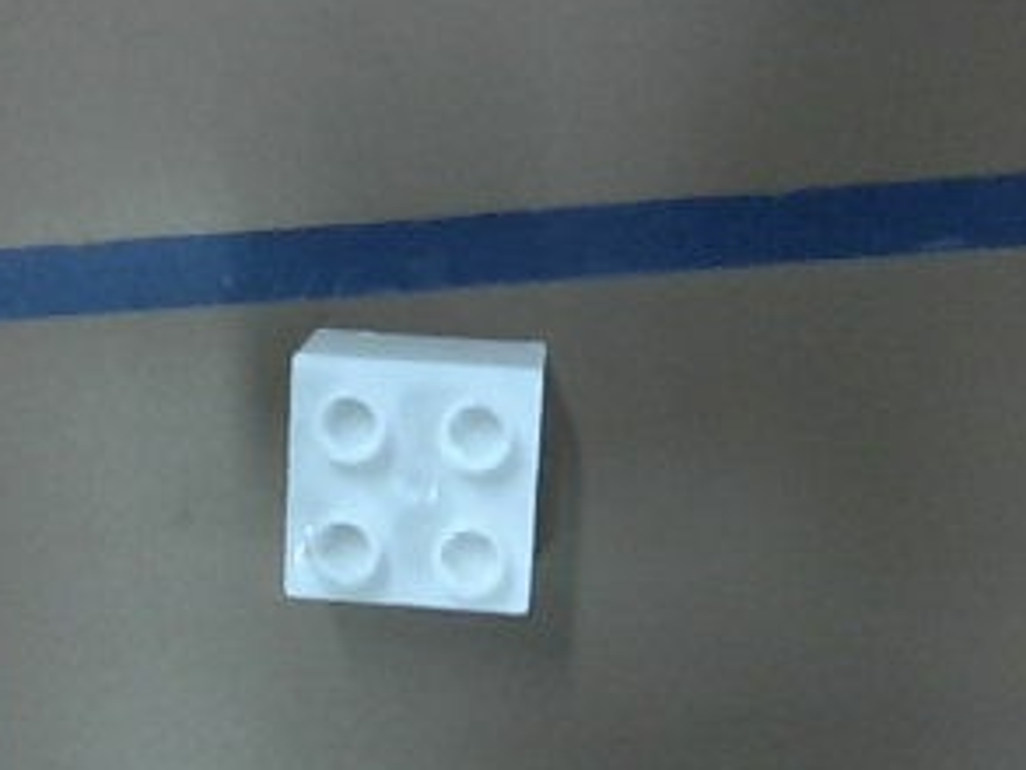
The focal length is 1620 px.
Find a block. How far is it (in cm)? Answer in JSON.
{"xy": [411, 505], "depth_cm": 20.5}
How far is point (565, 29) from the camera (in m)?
0.216
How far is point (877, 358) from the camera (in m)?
0.220
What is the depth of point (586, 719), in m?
0.229
